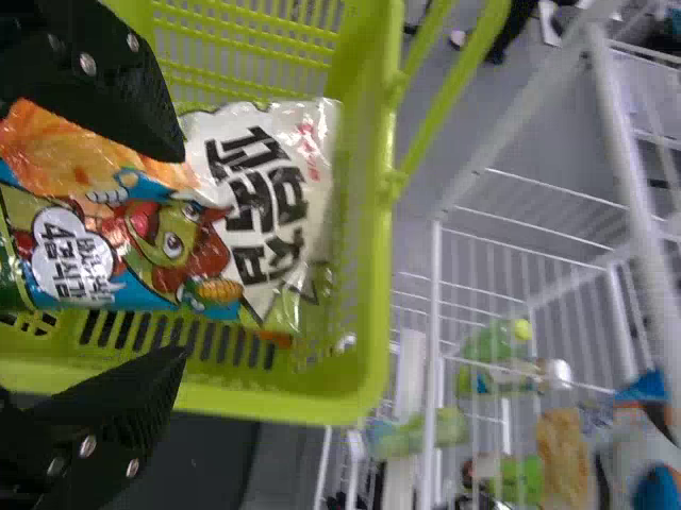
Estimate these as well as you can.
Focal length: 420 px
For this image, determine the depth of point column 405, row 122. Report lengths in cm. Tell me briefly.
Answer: Approximately 159 cm.
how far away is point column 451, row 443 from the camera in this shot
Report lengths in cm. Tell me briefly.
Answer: The camera is 67 cm from point column 451, row 443.
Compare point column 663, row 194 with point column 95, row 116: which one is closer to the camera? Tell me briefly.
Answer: Point column 95, row 116 is in front.
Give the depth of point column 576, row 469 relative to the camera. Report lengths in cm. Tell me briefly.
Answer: That's 38 cm.
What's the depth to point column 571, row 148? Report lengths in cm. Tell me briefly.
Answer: I'd say 172 cm.
